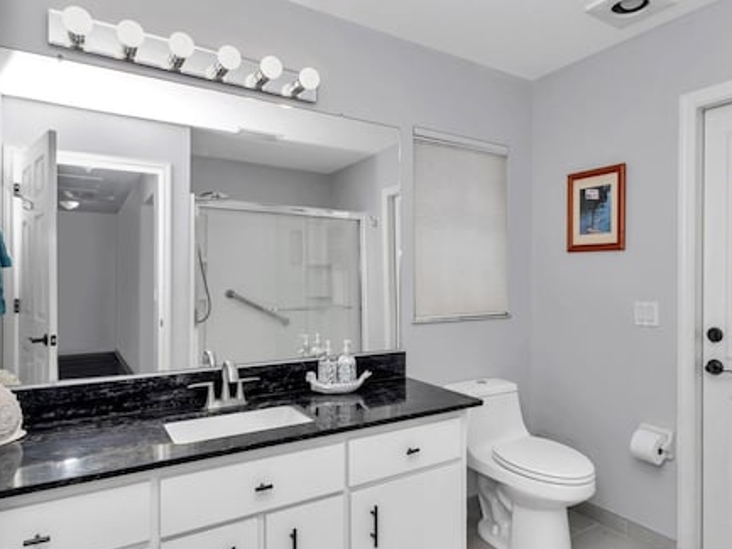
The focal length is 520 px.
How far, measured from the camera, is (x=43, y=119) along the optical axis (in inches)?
74.3

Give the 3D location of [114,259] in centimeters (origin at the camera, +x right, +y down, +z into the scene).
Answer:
(-88, -5, 196)

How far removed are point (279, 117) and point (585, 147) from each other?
1.57 metres

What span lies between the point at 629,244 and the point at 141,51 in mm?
2237

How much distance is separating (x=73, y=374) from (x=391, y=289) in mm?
1312

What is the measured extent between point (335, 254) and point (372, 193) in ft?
1.15

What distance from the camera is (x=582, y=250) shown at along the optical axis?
8.67 ft

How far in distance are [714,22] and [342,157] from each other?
1704 millimetres

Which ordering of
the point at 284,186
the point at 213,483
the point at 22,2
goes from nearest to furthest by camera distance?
the point at 213,483, the point at 22,2, the point at 284,186

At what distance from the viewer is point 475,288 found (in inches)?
109

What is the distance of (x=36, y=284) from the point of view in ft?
6.14

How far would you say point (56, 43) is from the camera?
187cm

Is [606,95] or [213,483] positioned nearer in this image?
[213,483]

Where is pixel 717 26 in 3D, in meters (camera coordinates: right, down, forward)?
(1.49, -1.05, 2.05)

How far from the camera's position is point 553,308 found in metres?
2.81

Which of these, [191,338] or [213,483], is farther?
[191,338]

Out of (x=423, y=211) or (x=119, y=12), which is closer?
(x=119, y=12)

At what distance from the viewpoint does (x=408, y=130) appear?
8.42 ft

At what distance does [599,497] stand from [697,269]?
50.1 inches

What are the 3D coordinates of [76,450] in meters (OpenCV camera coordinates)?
(-0.81, 0.50, 1.57)

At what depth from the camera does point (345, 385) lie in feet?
7.24

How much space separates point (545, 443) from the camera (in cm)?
242

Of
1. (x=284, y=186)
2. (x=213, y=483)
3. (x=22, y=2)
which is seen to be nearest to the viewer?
(x=213, y=483)
